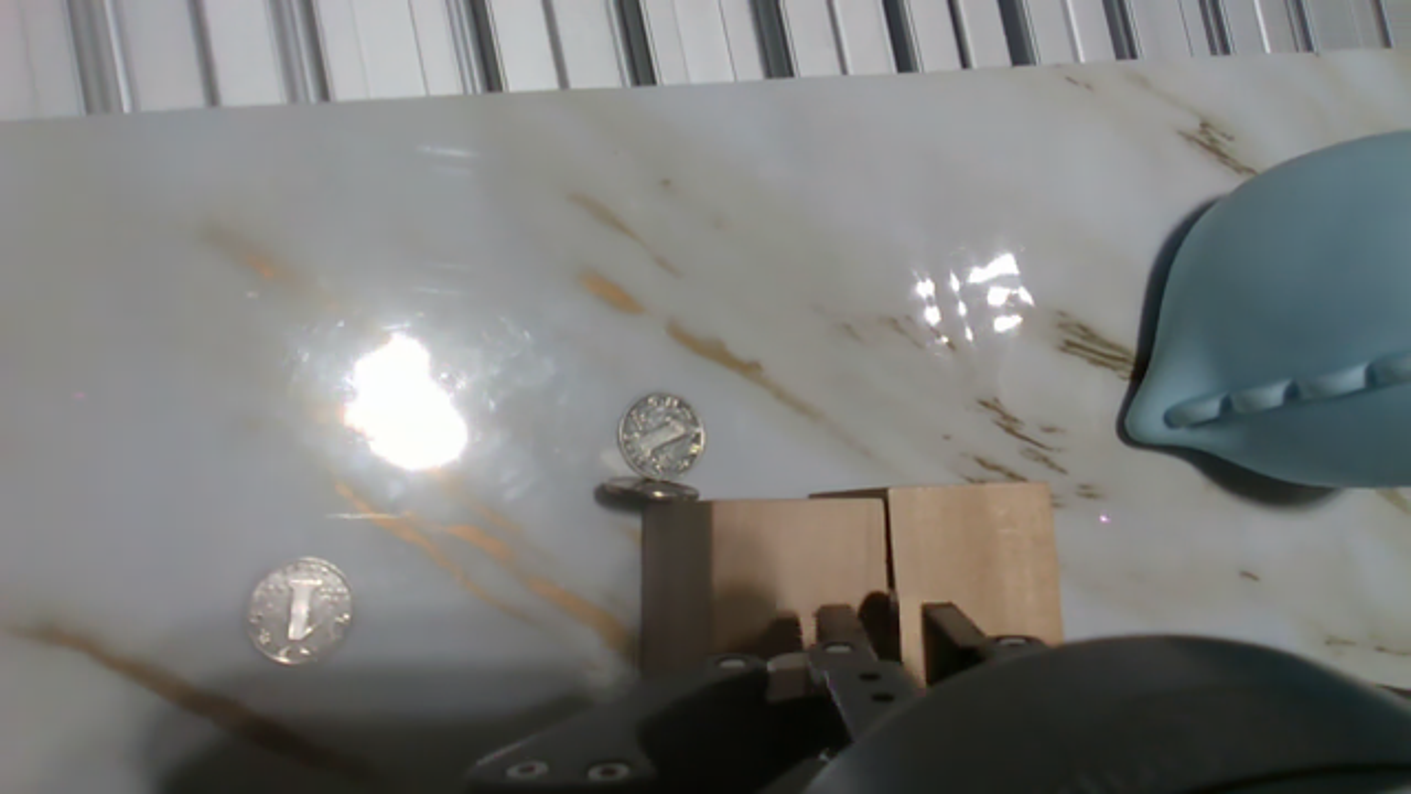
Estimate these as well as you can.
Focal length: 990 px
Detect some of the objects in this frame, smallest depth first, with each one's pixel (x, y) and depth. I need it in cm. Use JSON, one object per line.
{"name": "wooden block", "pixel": [717, 576], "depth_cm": 22.7}
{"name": "silver coin", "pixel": [298, 614], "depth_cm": 24.1}
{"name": "wooden block", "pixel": [988, 550], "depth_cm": 25.3}
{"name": "silver coin", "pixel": [651, 490], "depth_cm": 26.3}
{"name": "silver coin", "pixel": [660, 437], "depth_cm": 27.8}
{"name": "light blue plastic object", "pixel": [1282, 345], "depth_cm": 29.1}

